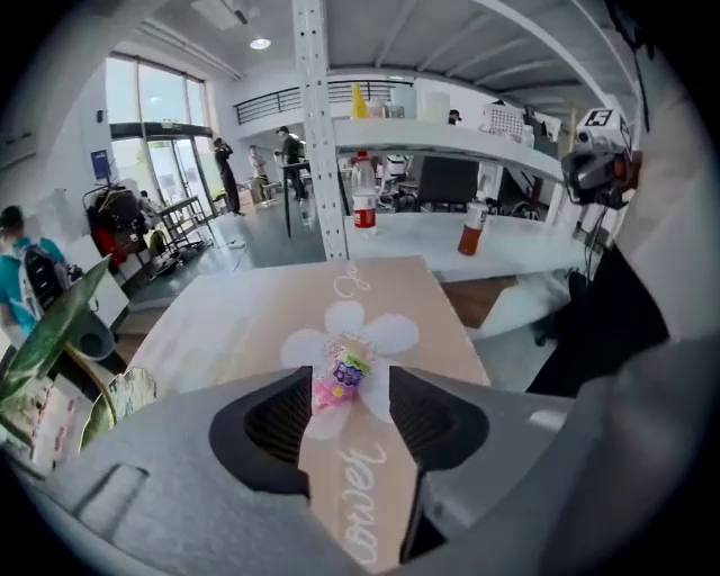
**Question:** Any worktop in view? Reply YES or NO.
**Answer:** YES

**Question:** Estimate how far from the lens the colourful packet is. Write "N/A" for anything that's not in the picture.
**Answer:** 13.4 cm

